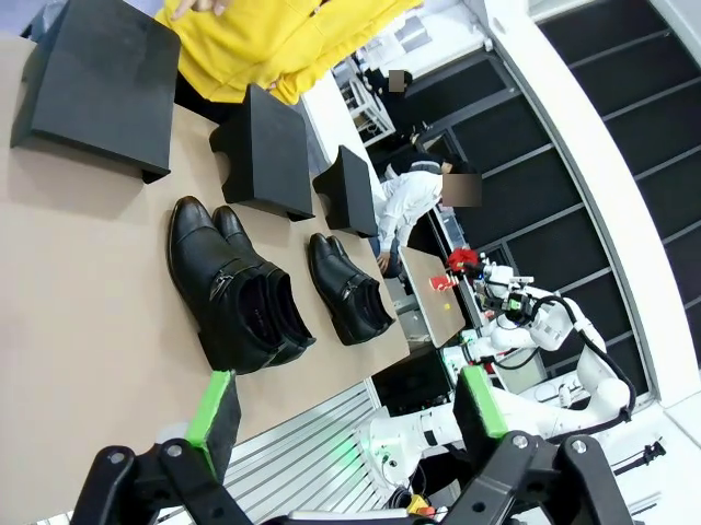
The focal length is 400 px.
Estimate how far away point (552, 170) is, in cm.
420.8
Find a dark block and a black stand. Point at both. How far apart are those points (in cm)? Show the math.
Dark block: pixel (344, 183), depth ~ 106.5 cm
Black stand: pixel (261, 139), depth ~ 70.6 cm
Gap across the image ~ 15.2 cm
Depth gap = 106.5 - 70.6 = 35.9 cm
Total distance = sqrt(gap across the image**2 + depth gap**2) = sqrt(15.2**2 + 35.9**2) = 39.0 cm
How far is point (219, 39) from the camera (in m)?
0.769
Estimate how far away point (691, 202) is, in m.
3.248
